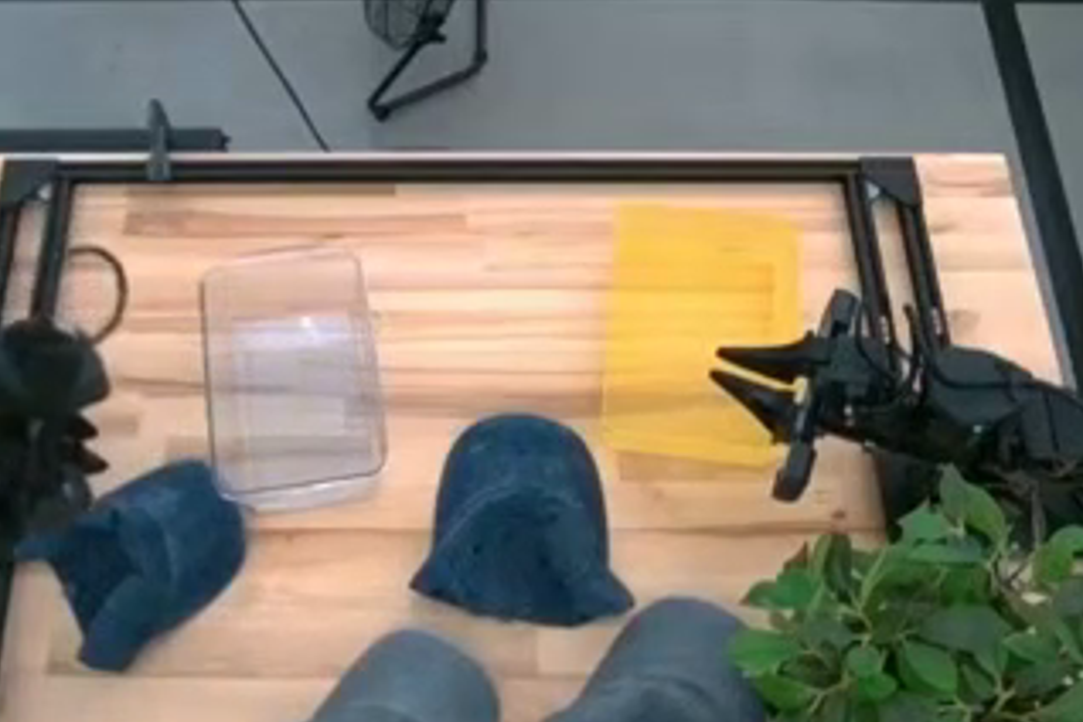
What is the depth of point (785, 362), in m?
0.91
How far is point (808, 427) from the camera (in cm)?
88.7
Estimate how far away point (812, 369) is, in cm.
90.9
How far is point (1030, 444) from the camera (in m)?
0.84
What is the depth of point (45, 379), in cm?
73.2
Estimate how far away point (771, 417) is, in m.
0.91
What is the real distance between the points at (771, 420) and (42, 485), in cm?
58.5
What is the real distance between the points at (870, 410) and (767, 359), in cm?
11.3
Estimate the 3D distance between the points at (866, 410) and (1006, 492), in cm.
19.3
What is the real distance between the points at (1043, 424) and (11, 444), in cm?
79.6
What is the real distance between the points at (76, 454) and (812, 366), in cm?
60.2
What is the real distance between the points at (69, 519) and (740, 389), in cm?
54.1
